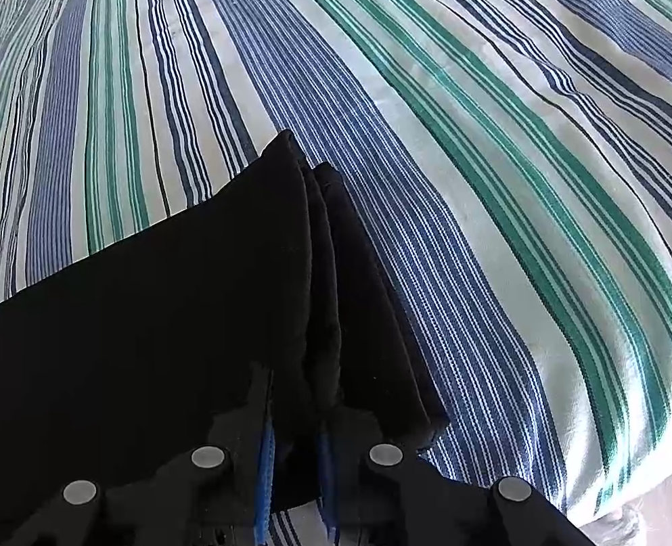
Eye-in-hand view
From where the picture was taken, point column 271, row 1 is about 276 mm away.
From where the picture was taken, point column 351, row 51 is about 232 mm away.
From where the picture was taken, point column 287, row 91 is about 231 mm away.
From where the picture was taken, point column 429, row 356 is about 156 mm away.
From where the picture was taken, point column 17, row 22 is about 534 mm away.
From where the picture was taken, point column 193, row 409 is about 158 mm away.
